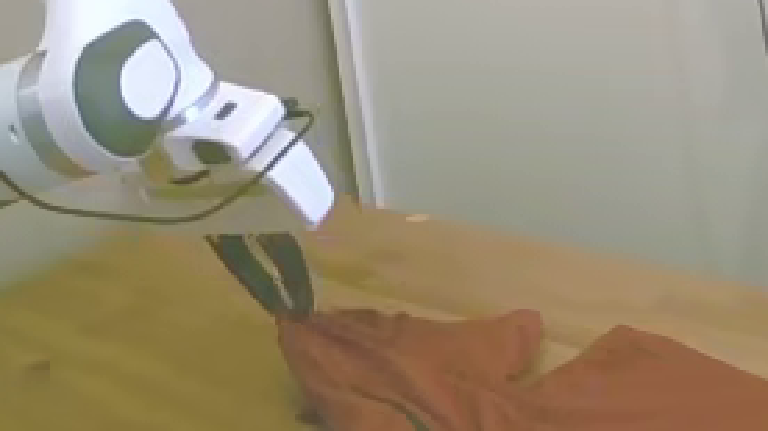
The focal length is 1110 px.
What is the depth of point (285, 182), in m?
0.834
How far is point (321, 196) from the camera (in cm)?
85.7
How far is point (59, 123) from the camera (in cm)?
73.5
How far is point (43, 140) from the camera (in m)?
0.742
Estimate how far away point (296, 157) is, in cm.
84.8
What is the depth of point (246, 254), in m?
0.935
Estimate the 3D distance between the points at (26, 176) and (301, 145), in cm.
20.4
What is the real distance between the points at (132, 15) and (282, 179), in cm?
16.4
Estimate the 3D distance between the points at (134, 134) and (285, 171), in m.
0.131
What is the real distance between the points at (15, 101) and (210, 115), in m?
0.153
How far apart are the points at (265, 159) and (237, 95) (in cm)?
6.6
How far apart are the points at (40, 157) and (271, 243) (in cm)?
22.4
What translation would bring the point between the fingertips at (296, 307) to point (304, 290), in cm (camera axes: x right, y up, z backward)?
0.9, 1.8, 1.7
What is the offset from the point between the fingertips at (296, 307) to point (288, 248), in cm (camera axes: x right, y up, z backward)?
-0.3, 5.7, 3.7
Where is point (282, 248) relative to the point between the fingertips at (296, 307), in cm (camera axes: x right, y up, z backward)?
-0.7, 5.8, 4.4
